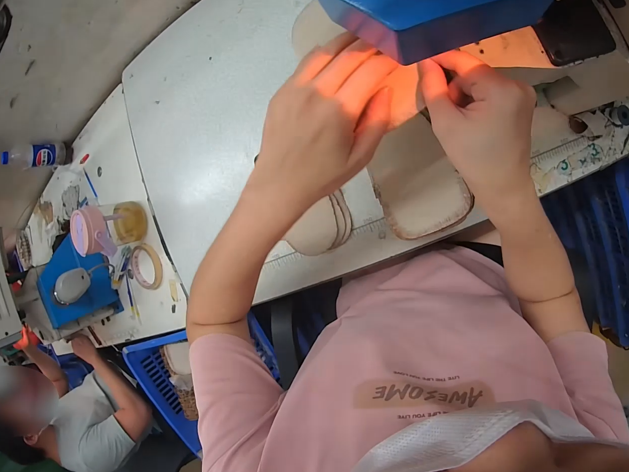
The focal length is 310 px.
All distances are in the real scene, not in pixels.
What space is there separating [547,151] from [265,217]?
1.191ft

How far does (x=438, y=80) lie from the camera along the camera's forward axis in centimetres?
16.9

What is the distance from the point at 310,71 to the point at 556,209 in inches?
37.98

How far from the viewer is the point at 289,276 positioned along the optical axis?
0.459m

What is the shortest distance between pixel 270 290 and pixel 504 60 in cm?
42.8

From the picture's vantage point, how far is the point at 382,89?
7.47 inches

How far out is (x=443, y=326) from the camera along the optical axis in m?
0.285

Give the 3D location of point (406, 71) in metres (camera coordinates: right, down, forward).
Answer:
(0.062, -0.116, 0.189)

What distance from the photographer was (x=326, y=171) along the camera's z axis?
198 mm

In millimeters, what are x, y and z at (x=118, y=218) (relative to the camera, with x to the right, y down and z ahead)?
(-400, -27, 533)

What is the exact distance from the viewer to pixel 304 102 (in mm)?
177

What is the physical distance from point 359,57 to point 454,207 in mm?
176

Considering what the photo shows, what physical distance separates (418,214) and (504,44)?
0.180 metres

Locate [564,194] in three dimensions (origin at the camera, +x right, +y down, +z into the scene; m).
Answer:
(0.693, -0.105, 0.648)

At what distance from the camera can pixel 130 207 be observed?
533mm

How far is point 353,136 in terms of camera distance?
0.628 ft

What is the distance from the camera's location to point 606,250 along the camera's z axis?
50.2 cm

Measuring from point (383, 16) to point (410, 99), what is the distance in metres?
0.111
